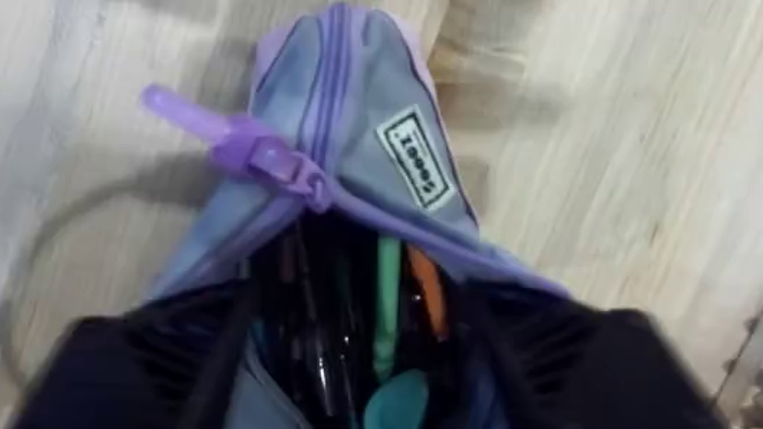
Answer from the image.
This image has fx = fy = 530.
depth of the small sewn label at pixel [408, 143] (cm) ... 19.3
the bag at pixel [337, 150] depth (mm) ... 168
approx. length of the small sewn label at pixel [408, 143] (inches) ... 1.5
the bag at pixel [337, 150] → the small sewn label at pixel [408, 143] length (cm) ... 3.6
